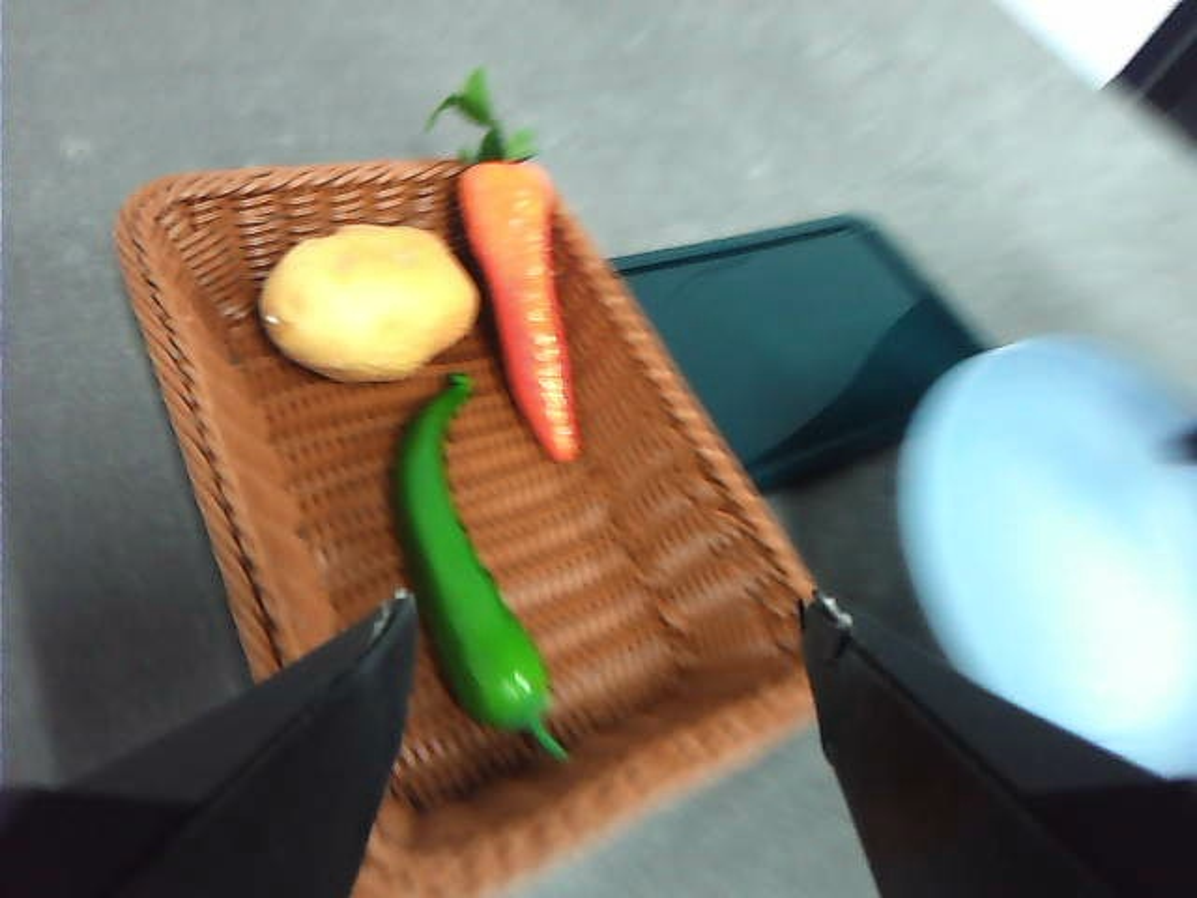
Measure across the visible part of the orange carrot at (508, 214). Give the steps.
Actual size ≈ 17.4 cm
Opposite edges: (467, 80), (579, 447)
Size in the image = √((579 − 467)² + (447 − 80)²) = 384 px
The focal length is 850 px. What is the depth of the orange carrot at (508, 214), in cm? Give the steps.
Depth = focal length × actual size / size in the image = 850 × 17.4 / 384 = 38.5 cm
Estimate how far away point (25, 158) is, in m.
0.405
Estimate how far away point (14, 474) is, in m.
0.324
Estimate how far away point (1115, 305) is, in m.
0.644
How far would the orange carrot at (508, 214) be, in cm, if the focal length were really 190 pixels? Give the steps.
Depth = focal length × actual size / size in the image = 190 × 17.4 / 384 = 8.6 cm
